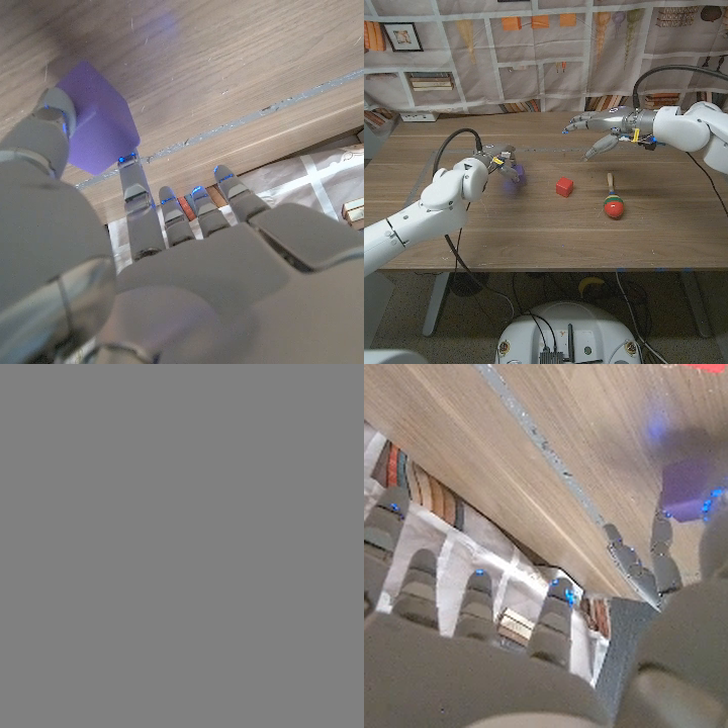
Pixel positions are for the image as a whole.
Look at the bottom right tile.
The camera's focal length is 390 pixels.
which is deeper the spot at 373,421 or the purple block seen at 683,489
the spot at 373,421
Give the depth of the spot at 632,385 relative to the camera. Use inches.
roughly 13.2 inches
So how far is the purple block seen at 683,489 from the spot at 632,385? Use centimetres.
roughly 9.6 centimetres
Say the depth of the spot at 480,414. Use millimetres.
roughly 439 millimetres
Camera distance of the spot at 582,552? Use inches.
roughly 29.3 inches
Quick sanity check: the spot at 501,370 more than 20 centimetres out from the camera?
yes
